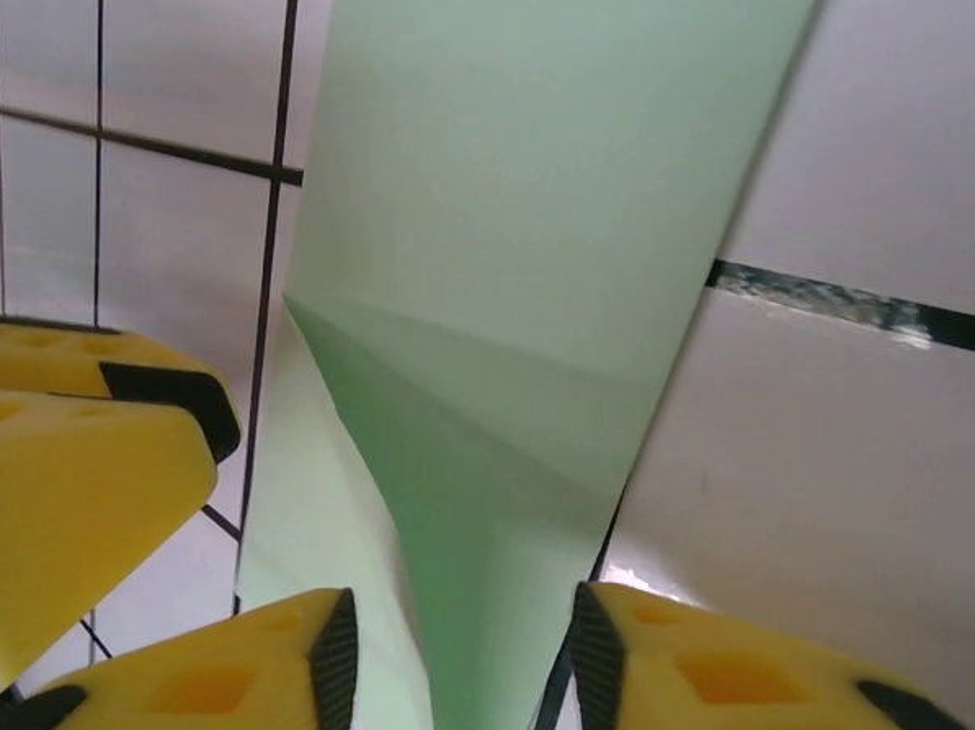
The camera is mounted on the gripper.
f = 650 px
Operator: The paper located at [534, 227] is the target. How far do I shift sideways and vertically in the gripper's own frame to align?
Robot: right: 1.2 centimeters and up: 4.7 centimeters
